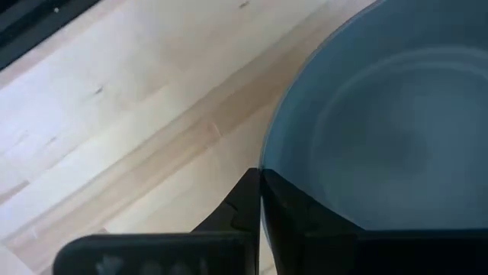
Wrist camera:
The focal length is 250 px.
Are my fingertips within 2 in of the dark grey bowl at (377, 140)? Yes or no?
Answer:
no
